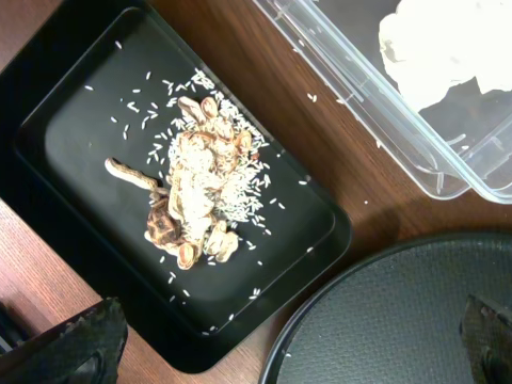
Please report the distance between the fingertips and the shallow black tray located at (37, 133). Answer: 0.309 m
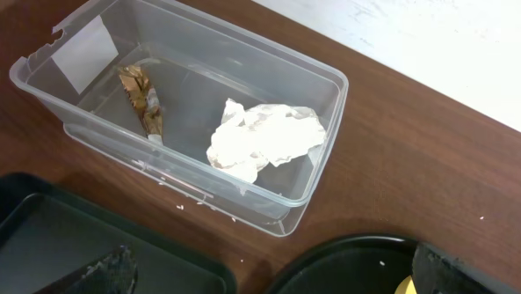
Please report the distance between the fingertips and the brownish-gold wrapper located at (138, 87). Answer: 0.370 m
